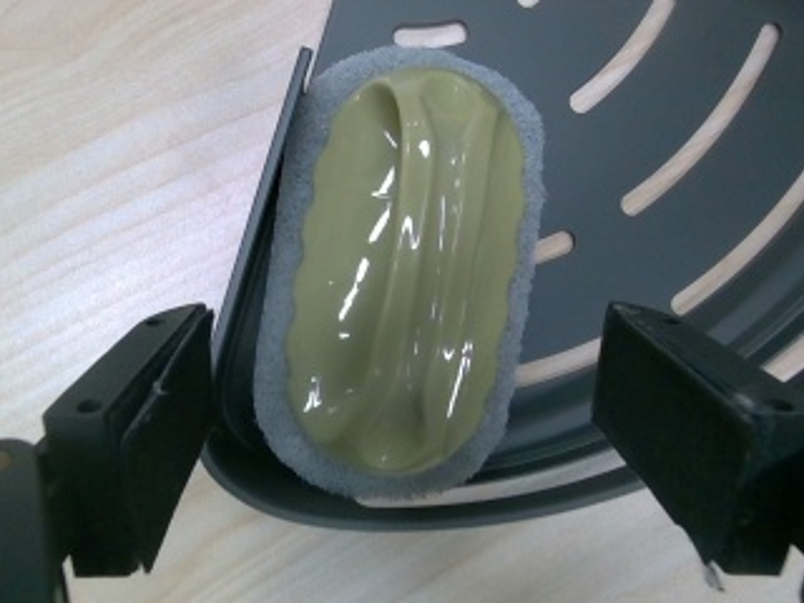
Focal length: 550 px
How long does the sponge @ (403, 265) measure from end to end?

About 13.7 centimeters.

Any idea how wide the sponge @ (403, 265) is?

About 7.9 centimeters.

